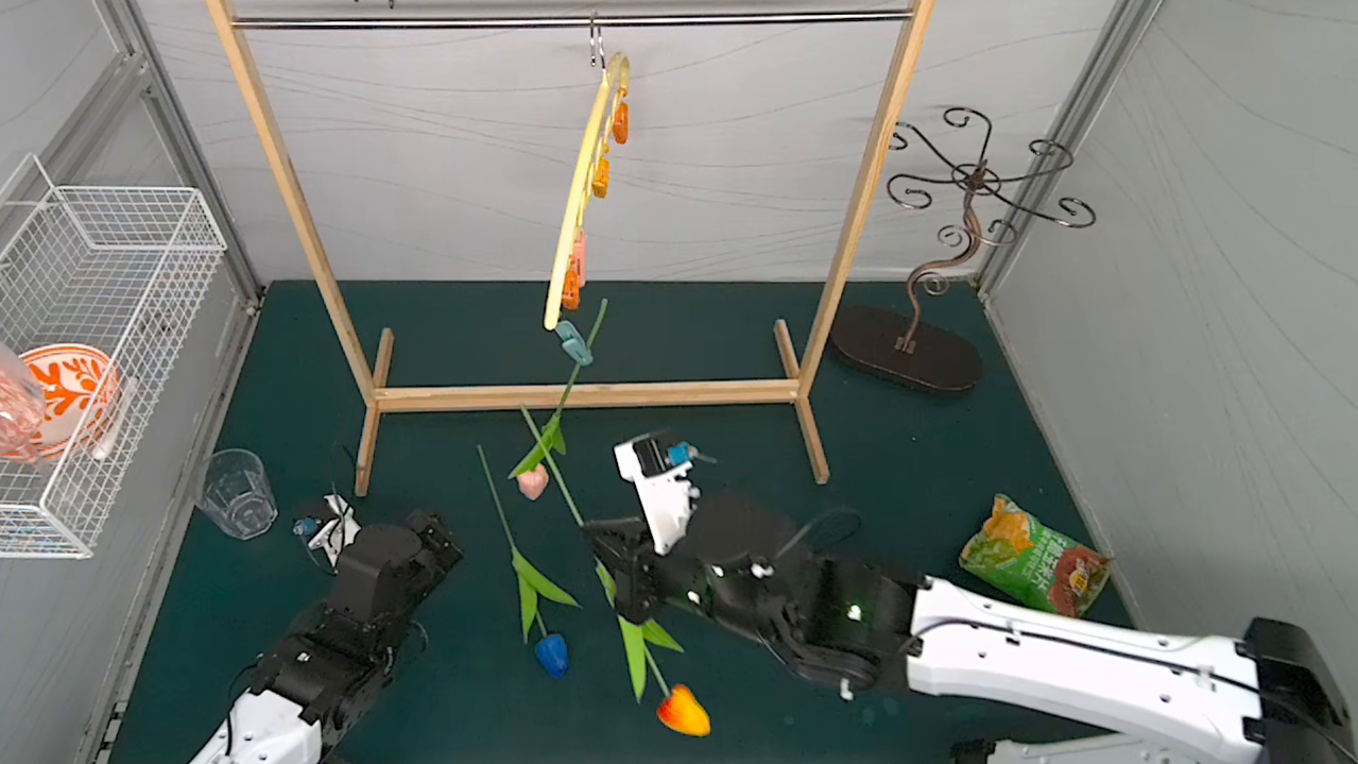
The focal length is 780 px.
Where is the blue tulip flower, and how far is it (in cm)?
(554, 654), 83.9 cm
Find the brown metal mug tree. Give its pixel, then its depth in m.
(871, 340), 1.145 m
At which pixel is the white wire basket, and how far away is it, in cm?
(95, 293), 78.9 cm
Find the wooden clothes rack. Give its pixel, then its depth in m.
(794, 393), 1.082 m
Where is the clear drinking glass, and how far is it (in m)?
(238, 496), 0.988 m
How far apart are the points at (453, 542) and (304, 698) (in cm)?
22.1
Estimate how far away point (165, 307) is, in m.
0.71
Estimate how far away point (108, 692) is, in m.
0.89
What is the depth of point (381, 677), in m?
0.63
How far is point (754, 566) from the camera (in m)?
0.51
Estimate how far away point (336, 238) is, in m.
1.20
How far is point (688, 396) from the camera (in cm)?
108.2
